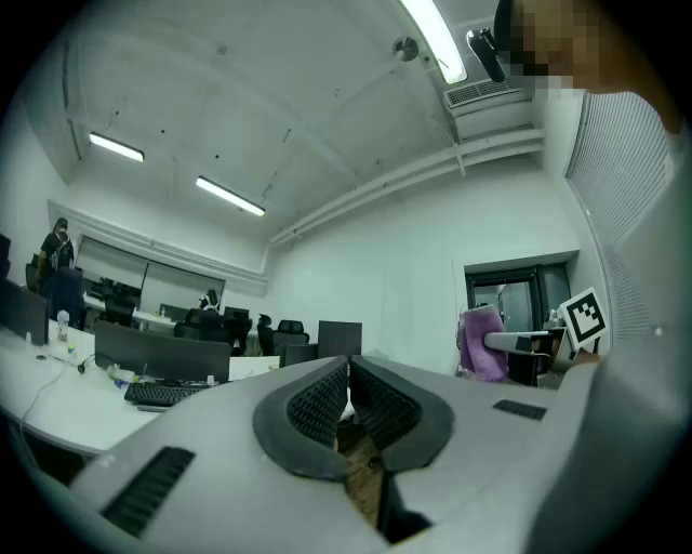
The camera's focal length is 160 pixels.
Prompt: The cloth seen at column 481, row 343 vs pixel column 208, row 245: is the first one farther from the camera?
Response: no

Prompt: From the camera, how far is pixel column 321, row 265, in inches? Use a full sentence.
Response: Relative to the camera, pixel column 321, row 265 sits at a depth of 110.0 inches.

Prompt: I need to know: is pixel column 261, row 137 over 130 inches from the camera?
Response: no

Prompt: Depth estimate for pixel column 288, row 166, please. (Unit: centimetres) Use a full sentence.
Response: Pixel column 288, row 166 lies at roughly 222.8 centimetres from the camera.

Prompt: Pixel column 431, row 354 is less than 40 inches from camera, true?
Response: no

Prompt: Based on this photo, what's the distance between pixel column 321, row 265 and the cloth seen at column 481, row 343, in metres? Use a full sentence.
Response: The estimated distance from the cloth seen at column 481, row 343 to pixel column 321, row 265 is 2.685 metres.

